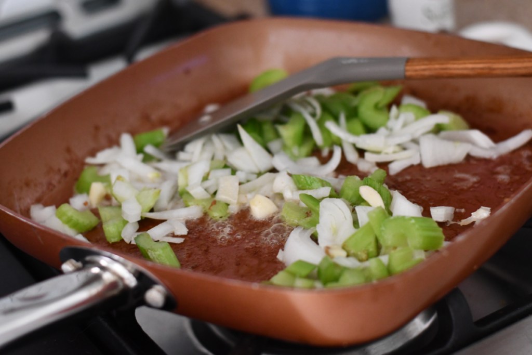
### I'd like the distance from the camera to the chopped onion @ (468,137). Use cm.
49.8 cm

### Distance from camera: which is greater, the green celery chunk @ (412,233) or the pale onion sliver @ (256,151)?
the pale onion sliver

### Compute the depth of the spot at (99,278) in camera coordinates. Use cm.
38.9 cm

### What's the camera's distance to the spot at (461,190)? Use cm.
47.0 cm

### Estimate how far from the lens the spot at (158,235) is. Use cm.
45.8 cm

